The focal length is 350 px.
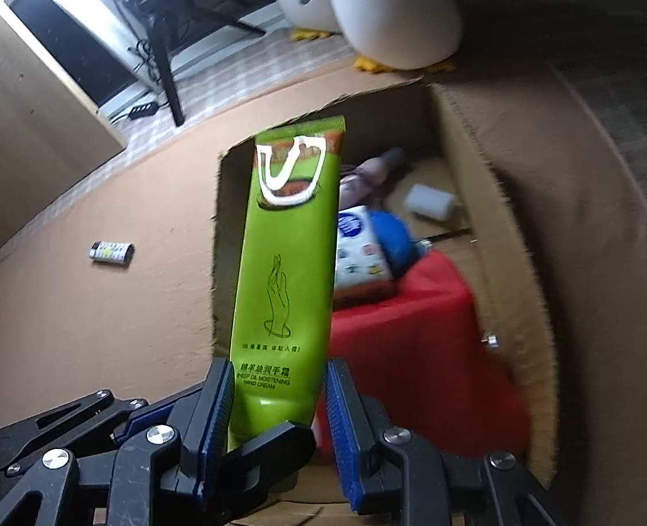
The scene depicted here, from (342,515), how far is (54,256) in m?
0.525

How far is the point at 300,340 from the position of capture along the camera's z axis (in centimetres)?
12.5

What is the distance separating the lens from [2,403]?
36.6cm

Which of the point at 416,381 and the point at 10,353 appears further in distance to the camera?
the point at 10,353

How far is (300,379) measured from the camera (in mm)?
121

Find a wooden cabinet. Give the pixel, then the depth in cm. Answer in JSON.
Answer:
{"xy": [6, 107], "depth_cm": 34.0}

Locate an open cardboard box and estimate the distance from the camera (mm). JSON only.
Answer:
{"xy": [476, 199], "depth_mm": 207}

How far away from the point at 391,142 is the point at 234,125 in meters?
0.197

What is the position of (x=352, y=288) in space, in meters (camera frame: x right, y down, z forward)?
(0.015, 0.013, 0.180)

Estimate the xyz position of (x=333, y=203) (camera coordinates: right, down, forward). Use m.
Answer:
(0.004, -0.024, 0.145)

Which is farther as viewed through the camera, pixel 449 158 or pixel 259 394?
pixel 449 158

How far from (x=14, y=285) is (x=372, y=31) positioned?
0.690 meters

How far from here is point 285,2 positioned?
1.160ft

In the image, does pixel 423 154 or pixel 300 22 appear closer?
pixel 423 154

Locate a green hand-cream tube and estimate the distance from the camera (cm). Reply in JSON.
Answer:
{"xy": [285, 273], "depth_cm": 13.6}

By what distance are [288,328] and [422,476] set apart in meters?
0.075

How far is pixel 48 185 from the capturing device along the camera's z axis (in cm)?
48.2

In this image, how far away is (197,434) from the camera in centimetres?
7.6

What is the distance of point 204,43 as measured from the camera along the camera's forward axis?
469 mm

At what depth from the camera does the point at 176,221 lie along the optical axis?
344 millimetres
